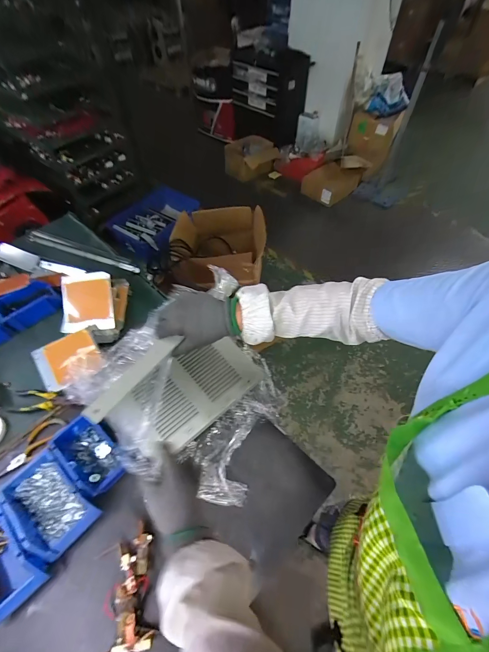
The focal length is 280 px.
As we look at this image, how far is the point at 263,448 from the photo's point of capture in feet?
2.160

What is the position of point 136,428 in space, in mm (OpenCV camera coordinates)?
(-237, 228, 618)

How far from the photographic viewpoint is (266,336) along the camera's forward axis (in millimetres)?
436

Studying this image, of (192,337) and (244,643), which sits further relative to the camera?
(192,337)

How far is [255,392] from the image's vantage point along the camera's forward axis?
0.731 metres

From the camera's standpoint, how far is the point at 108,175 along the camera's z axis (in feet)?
6.923

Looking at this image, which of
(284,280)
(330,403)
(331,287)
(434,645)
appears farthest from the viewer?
(284,280)

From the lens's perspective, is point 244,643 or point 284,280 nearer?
point 244,643

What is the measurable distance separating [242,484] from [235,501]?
0.035 meters

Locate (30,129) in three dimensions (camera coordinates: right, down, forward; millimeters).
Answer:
(-1299, -1196, 1783)

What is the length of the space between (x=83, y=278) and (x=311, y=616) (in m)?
1.409

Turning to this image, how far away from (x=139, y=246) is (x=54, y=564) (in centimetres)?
186.9

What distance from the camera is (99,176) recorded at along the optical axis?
205.3 cm

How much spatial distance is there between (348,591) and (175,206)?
8.414 feet

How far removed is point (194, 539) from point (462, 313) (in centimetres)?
38.0

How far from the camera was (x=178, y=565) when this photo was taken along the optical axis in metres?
0.289

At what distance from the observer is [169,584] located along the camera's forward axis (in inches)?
11.13

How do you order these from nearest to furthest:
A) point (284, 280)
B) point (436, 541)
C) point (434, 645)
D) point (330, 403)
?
point (434, 645), point (436, 541), point (330, 403), point (284, 280)

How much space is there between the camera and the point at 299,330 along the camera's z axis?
0.436 meters

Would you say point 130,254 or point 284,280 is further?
point 130,254

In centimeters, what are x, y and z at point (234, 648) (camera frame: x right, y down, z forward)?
(-0.9, 28.9, 24.1)

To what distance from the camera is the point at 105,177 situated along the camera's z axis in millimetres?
2093

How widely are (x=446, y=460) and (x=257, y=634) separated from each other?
0.785ft
